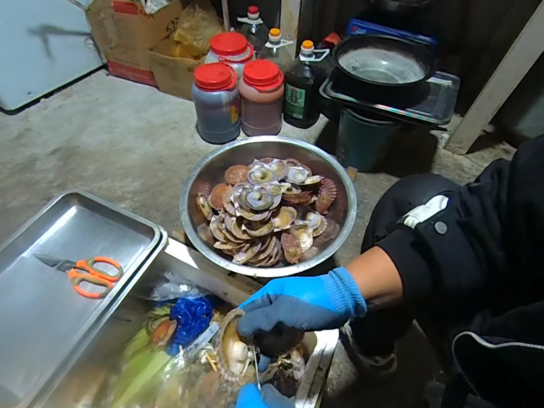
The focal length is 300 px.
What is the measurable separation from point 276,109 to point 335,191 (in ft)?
2.21

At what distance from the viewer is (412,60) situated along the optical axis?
1044 millimetres

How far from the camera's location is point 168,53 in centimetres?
148.4

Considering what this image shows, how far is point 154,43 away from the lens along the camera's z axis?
1417 millimetres

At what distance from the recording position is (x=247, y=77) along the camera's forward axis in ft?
3.70

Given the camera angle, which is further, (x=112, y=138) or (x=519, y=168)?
(x=112, y=138)

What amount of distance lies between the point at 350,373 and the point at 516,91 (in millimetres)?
1168

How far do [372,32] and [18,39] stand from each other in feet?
4.90

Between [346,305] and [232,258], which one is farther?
[232,258]

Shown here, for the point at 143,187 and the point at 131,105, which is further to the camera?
the point at 131,105

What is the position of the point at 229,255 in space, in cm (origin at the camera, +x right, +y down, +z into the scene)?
(-9.2, 11.2, 64.8)

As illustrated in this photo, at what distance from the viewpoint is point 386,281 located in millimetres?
357

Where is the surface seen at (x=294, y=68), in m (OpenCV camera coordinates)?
(0.089, -0.531, 1.167)

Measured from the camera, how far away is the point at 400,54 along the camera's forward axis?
3.493ft

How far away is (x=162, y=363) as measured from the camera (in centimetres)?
64.2

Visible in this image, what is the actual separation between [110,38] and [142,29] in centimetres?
20.1

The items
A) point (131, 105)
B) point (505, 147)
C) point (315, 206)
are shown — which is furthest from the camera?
point (131, 105)

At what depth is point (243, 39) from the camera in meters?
1.20

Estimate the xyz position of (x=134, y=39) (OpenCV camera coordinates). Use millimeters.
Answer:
(-638, -766, 1391)

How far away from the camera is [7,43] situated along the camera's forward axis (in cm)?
127.3

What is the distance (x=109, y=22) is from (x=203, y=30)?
0.43m

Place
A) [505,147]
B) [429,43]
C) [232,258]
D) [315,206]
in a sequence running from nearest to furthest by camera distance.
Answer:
[232,258], [315,206], [429,43], [505,147]

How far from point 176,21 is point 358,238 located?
4.533 feet
